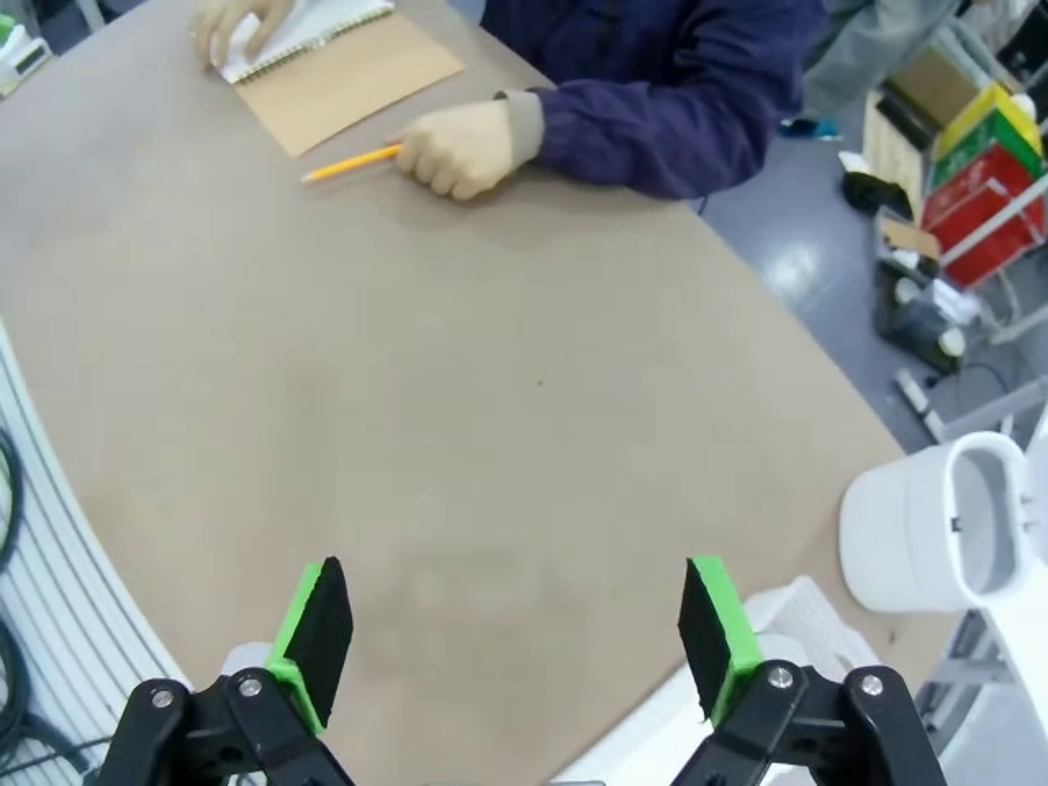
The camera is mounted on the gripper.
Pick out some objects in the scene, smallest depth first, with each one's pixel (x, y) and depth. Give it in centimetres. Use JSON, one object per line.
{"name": "white plastic container", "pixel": [939, 528], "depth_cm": 33.9}
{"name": "brown paper envelope", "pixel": [308, 99], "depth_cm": 51.7}
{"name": "red box", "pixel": [971, 197], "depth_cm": 148.8}
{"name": "cardboard box", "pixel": [893, 233], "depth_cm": 165.5}
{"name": "cardboard box", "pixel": [932, 82], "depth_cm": 188.3}

